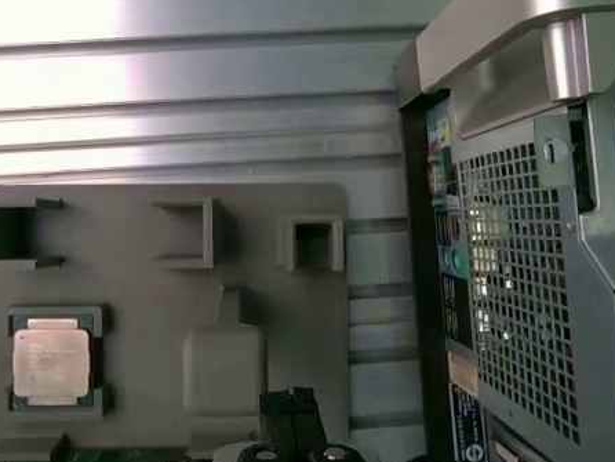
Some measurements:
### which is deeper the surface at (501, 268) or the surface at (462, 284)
surface at (462, 284)

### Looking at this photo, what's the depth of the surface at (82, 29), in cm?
31.8

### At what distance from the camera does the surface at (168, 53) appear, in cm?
32.5

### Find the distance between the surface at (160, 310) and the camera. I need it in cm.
32.2

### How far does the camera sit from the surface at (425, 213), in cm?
32.6

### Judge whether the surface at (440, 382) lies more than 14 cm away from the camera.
Yes.

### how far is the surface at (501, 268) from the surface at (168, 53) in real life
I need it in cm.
22.4

